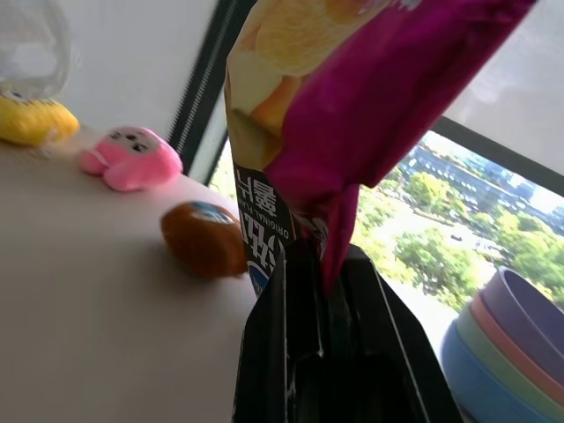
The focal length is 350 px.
Measured from the camera, the point at (382, 326) is 62 mm away.
Given the point at (436, 48) and the point at (287, 229), the farther one from the lens is the point at (287, 229).
The vector from the point at (382, 326) to the point at (296, 15) has a length of 81 mm.
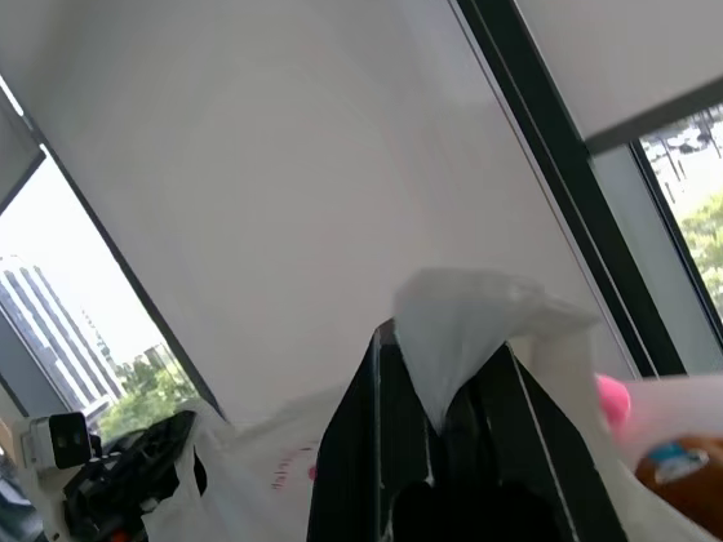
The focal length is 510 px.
Measured from the camera, the point at (112, 516) is 284 mm away.
Given the point at (652, 217) and the point at (458, 352), the farther one from the lens is the point at (652, 217).
The vector from the point at (652, 217) to the point at (112, 516) has a length of 847 mm.
